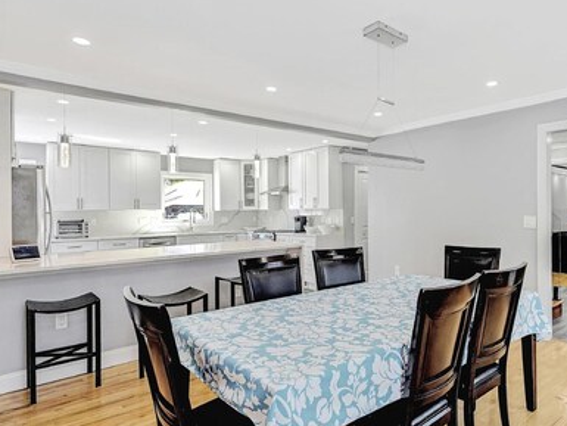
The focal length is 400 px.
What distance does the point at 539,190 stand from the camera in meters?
3.63

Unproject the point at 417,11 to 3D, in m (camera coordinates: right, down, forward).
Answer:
(0.78, -1.17, 2.21)

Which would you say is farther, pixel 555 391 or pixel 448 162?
pixel 448 162

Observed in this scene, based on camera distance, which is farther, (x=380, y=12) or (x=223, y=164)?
(x=223, y=164)

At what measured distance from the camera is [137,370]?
348 cm

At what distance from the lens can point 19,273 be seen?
3.14m

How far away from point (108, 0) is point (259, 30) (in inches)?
32.8

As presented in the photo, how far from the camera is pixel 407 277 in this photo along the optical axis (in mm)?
3033

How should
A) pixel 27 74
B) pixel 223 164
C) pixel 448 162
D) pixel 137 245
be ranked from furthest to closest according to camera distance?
pixel 223 164 > pixel 137 245 > pixel 448 162 > pixel 27 74

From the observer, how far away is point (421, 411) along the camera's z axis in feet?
5.31

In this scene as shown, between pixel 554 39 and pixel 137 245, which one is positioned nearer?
pixel 554 39

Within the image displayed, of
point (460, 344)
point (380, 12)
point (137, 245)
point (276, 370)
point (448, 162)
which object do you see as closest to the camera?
point (276, 370)

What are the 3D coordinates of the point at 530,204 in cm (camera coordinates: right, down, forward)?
(254, -9, 371)

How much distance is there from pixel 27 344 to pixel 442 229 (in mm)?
4112

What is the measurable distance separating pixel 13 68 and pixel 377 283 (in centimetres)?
318

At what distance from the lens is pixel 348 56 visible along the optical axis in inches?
117

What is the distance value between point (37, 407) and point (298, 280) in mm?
1910

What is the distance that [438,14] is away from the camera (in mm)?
2221

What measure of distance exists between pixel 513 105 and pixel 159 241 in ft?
19.0

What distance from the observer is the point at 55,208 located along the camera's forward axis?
6601 millimetres

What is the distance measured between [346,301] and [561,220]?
24.0 ft

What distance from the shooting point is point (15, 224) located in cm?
411

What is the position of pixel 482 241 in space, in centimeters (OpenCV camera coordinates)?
(226, 32, 421)
